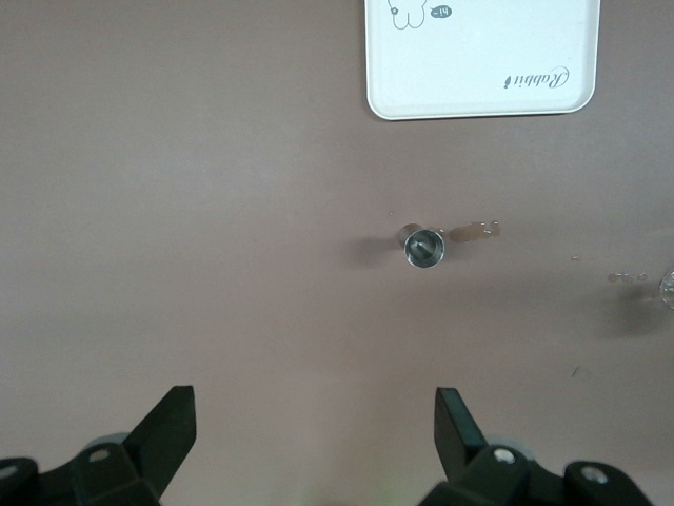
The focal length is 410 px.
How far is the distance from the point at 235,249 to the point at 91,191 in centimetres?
23.5

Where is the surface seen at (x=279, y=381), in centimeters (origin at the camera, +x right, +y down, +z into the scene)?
(-9.7, 19.6, 64.8)

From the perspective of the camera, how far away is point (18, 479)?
9.5 cm

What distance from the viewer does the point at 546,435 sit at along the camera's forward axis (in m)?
0.642

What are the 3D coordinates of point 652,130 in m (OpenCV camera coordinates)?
(0.434, -0.177, 0.562)

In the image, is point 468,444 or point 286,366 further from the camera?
point 286,366

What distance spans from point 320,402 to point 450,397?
552 mm

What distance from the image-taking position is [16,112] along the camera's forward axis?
0.597 metres

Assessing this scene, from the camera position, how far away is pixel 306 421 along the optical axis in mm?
658

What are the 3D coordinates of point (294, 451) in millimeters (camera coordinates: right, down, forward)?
(-76, 319, 668)

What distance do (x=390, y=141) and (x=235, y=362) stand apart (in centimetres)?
41.2

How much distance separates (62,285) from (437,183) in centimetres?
59.9

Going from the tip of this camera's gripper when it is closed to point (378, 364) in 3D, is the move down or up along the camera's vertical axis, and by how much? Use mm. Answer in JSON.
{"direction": "down", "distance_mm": 104}

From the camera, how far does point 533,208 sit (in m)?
0.588

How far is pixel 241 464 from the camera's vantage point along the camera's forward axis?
0.676 metres

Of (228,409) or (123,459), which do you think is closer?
(123,459)

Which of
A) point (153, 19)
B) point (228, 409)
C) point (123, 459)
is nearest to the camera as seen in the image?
point (123, 459)

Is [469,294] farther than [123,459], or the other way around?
[469,294]

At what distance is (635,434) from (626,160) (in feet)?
1.390

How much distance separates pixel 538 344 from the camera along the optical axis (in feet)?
2.033

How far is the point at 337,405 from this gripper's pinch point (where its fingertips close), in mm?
517

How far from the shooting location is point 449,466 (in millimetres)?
130

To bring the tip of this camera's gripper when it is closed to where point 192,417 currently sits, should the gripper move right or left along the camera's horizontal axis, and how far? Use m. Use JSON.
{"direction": "left", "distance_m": 0.045}

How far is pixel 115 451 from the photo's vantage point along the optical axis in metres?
0.108

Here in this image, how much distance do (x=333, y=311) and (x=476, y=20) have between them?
45.5 cm

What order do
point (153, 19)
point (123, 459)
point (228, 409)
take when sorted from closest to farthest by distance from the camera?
point (123, 459) → point (153, 19) → point (228, 409)

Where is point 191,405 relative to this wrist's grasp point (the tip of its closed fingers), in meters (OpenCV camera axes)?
(-0.044, -0.008, -0.016)
